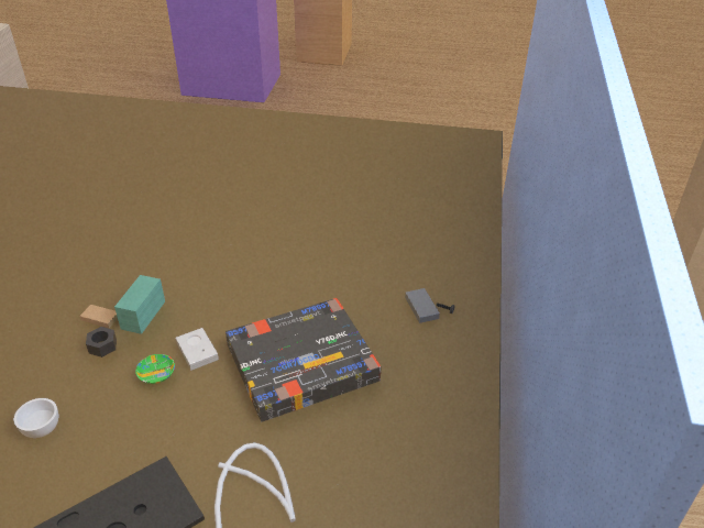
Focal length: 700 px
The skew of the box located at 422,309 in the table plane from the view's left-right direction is 72 degrees.
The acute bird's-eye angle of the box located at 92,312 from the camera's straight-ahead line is 71 degrees.
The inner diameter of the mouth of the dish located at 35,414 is 5 centimetres.
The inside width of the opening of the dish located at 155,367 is 5 centimetres.
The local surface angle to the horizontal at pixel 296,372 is 0 degrees.
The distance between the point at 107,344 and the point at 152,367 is 8 centimetres.
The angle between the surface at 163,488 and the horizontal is 0 degrees.
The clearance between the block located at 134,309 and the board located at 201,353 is 6 centimetres.
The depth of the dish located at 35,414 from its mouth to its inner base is 2 centimetres.
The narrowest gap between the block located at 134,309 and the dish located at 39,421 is 16 centimetres.
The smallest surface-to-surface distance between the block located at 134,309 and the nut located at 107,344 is 2 centimetres.
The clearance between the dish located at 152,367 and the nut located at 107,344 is 6 centimetres.
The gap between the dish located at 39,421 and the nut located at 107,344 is 10 centimetres.
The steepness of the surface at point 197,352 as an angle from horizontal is 1 degree.
